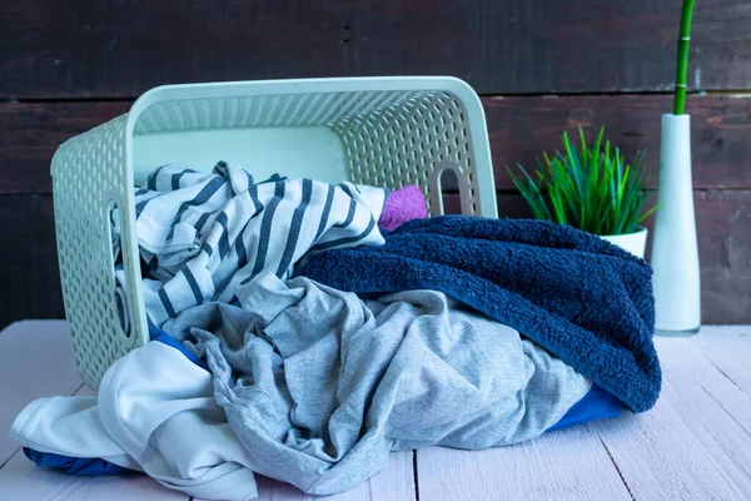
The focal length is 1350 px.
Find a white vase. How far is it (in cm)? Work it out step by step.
Location: (675, 234)
Endpoints: (672, 114), (677, 335)
Size in the image = sqrt((677 - 672)^2 + (335 - 114)^2) = 221 px
Physical size ≈ 21.4 cm
Distance = focal length * physical size / size in the image = 1350 * 21.4 / 221 = 130.7 cm
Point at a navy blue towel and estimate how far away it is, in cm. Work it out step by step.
Location: (523, 288)
Endpoints: (313, 256), (653, 328)
Size in the image = sqrt((653 - 313)^2 + (328 - 256)^2) = 348 px
Physical size ≈ 27.1 cm
Distance = focal length * physical size / size in the image = 1350 * 27.1 / 348 = 105.1 cm
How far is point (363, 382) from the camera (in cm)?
96.6
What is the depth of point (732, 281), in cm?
141.5
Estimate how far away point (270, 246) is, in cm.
105.3
